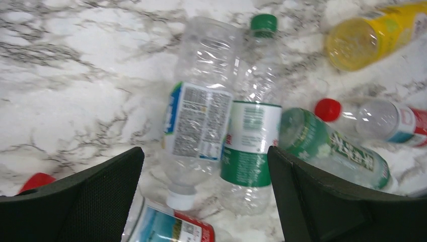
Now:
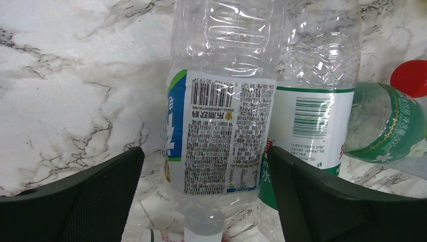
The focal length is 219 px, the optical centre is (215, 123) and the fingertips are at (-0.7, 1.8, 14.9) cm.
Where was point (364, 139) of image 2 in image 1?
[290, 140]
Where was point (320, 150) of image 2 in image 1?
[259, 140]
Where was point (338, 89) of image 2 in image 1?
[269, 104]
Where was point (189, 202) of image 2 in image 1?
[174, 162]
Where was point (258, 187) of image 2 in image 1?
[219, 161]
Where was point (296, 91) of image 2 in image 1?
[244, 103]
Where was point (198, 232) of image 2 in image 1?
[177, 192]
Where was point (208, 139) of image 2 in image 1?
[191, 121]
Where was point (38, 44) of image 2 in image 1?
[93, 62]
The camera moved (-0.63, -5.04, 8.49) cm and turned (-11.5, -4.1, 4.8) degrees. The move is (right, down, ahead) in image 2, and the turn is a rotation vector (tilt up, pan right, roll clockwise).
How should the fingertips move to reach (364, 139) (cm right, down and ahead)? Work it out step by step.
Match in image 1: (290, 140)
Lens distortion: small
Corrected for the turn = (290, 140) rotated by (11.5, 4.1, -4.8) degrees = (308, 88)
Disparity in x = 308 - 364 = -56 px
Pixels from centre = 308 - 215 = 93 px
Depth = (focal length * move right - pixels from centre * move ahead) / disparity = (219 * (-0.63) - 93 * 8.49) / (-56) = (-137.97 - 789.57) / (-56) = -927.54 / (-56) = 16.6 cm
Right of the camera = (x - centre x) * depth / focal length = (364 - 215) * 16.6 / 219 = 11.3 cm
Down from the camera = (y - centre y) * depth / focal length = (139 - 123) * 16.6 / 219 = 1.2 cm
From the fingertips = (right, down, depth) - fingertips = (11.3, 1.2, 16.6) - (-0.7, 1.8, 14.9) = (12.0, -0.6, 1.7) cm
Would closing now pinch that exact spot? no
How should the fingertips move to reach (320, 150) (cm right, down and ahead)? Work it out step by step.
Match in image 1: (259, 140)
Lens distortion: small
Corrected for the turn = (259, 140) rotated by (11.5, 4.1, -4.8) degrees = (275, 91)
Disparity in y = 91 - 150 = -59 px
Pixels from centre = 91 - 123 = -32 px
Depth = (focal length * move down - pixels from centre * move ahead) / disparity = (219 * (-5.04) - (-32) * 8.49) / (-59) = (-1103.76 - (-271.68)) / (-59) = -832.08 / (-59) = 14.1 cm
Right of the camera = (x - centre x) * depth / focal length = (320 - 215) * 14.1 / 219 = 6.8 cm
Down from the camera = (y - centre y) * depth / focal length = (150 - 123) * 14.1 / 219 = 1.7 cm
From the fingertips = (right, down, depth) - fingertips = (6.8, 1.7, 14.1) - (-0.7, 1.8, 14.9) = (7.5, -0.1, -0.8) cm
Would closing now pinch that exact spot? no
